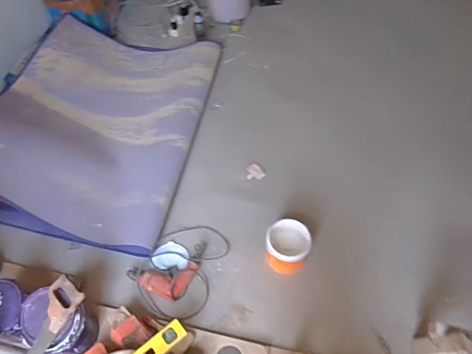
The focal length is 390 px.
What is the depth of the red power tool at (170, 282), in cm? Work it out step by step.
Opposite edges: (137, 280), (199, 267)
Real span across the view ≈ 23.7 cm
Span in pixels = √((199 - 137)² + (280 - 267)²) = 63 px
Depth = focal length × real span / span in pixels = 390 × 23.7 / 63 = 146.7 cm
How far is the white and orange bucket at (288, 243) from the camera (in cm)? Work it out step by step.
Opposite edges: (287, 217), (287, 274)
Real span across the view ≈ 21.2 cm
Span in pixels = 274 - 217 = 57 px
Depth = focal length × real span / span in pixels = 390 × 21.2 / 57 = 145.1 cm
